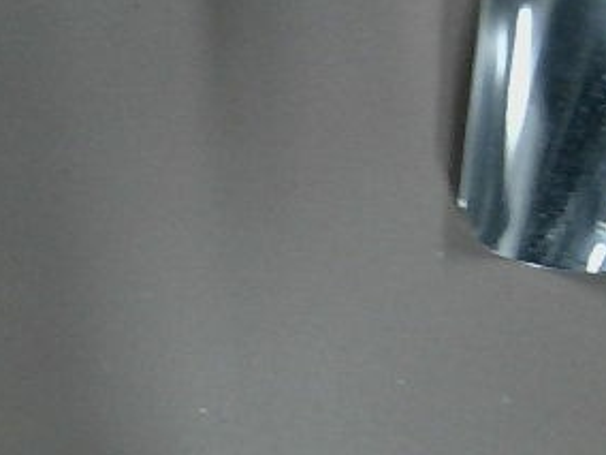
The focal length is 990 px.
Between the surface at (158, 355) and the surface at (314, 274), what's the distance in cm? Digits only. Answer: 5.9
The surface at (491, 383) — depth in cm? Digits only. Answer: 34.5
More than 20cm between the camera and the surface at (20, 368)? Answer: Yes.
